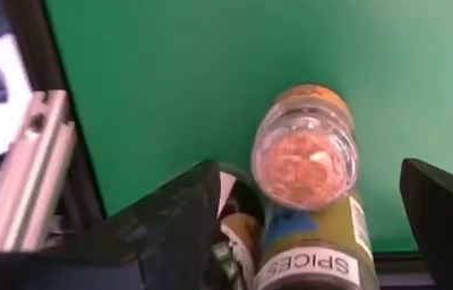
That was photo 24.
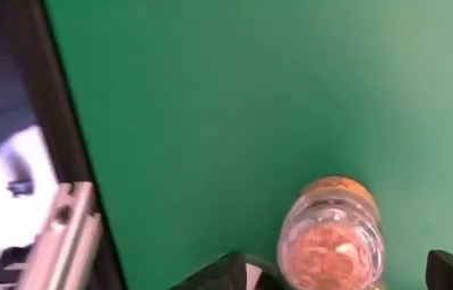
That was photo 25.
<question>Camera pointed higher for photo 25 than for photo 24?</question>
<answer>yes</answer>
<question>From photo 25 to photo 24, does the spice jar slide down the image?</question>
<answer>no</answer>
